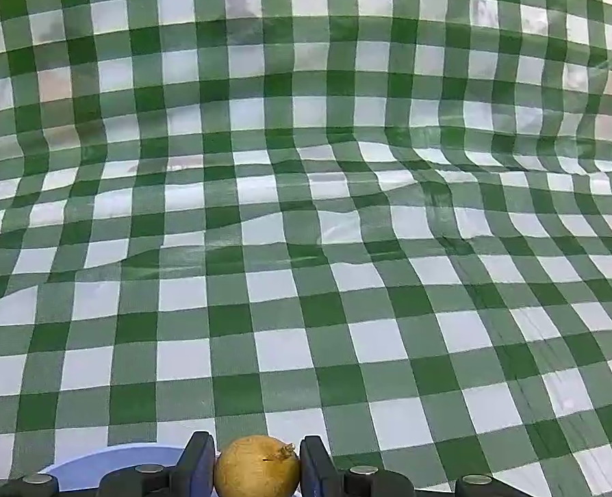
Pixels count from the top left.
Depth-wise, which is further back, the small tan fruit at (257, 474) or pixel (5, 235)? Of the small tan fruit at (257, 474) and pixel (5, 235), the one sitting further away is pixel (5, 235).
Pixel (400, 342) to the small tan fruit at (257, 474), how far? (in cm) The distance of pixel (400, 342) from the small tan fruit at (257, 474) is about 21.9 cm.
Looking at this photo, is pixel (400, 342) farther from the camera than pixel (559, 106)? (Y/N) N
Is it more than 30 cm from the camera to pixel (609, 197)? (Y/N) Y
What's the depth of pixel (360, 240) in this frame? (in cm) Measured from the camera, pixel (360, 240) is 40.1 cm away.
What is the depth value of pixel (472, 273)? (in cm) The photo places pixel (472, 273) at a depth of 38.1 cm.
